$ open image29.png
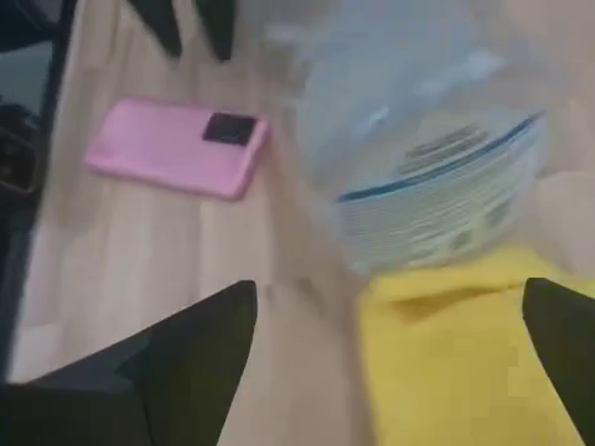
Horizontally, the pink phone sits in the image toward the left.
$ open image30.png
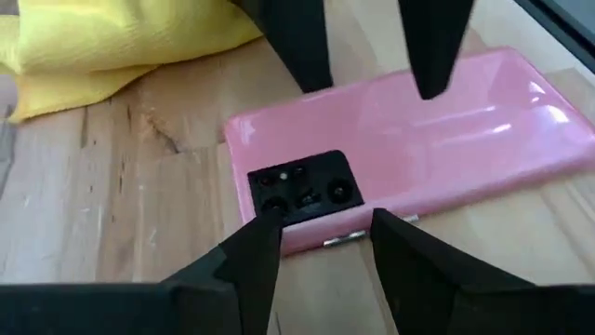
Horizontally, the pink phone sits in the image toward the right.
